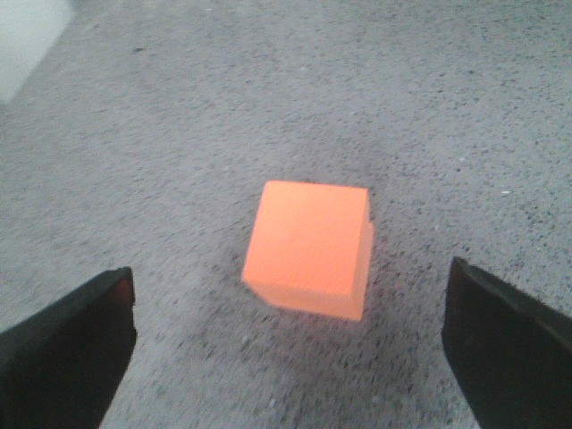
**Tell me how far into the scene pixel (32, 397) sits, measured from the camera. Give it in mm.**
It's 63 mm away.

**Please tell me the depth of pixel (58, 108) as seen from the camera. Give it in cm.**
Roughly 41.7 cm from the viewpoint.

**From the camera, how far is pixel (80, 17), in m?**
Estimated at 0.473 m.

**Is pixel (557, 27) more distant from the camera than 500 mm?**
no

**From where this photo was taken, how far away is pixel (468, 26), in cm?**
Looks like 34.5 cm.

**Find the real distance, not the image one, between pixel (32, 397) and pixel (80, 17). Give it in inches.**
Best guess: 19.7 in.

